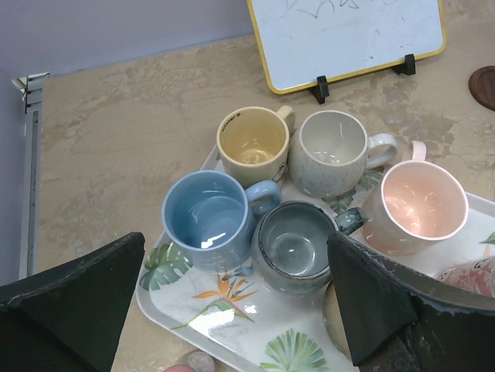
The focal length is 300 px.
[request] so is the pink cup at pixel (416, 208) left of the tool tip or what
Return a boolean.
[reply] False
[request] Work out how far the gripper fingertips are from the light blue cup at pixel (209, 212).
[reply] 23.7cm
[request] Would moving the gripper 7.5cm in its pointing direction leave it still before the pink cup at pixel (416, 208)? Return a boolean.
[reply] True
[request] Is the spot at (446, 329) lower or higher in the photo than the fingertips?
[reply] Lower
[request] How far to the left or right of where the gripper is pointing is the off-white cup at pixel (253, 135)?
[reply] Right 1.2cm
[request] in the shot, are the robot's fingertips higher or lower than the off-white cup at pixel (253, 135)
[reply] Lower
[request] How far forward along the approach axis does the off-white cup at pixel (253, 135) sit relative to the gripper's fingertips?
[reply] 22.4cm
